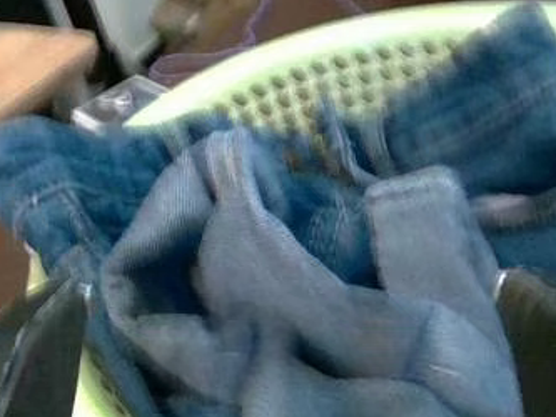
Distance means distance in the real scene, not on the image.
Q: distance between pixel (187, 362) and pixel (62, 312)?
about 13.3 cm
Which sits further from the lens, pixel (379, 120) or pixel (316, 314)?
pixel (379, 120)
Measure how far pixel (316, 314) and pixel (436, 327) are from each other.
about 3.8 cm
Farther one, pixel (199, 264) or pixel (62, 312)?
pixel (199, 264)
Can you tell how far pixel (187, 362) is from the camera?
about 22.2 cm
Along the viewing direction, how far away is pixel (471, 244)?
about 23.9 cm
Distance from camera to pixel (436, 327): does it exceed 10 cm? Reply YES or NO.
YES
